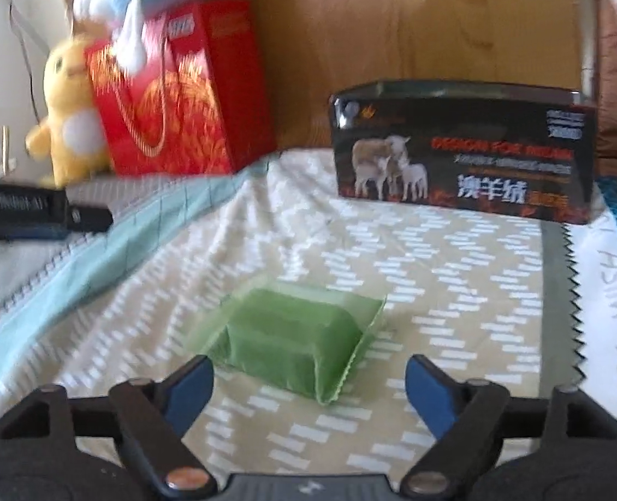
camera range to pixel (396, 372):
16.3 cm.
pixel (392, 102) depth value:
26.8 cm.
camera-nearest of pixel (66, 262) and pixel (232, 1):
Pixel (66, 262).
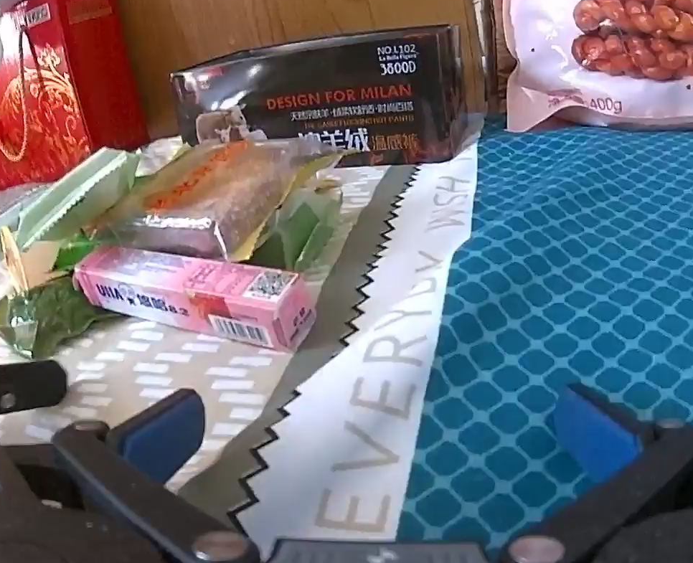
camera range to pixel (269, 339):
19.1 cm.
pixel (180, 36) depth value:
49.1 cm.
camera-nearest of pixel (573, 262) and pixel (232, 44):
Pixel (573, 262).
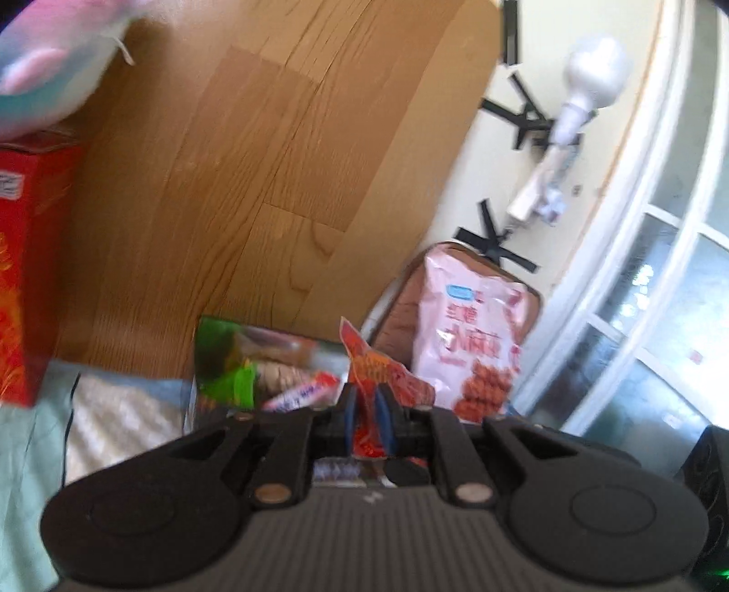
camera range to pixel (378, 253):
36.0 cm.
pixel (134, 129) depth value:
19.3 cm.
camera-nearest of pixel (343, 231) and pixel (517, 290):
Pixel (343, 231).
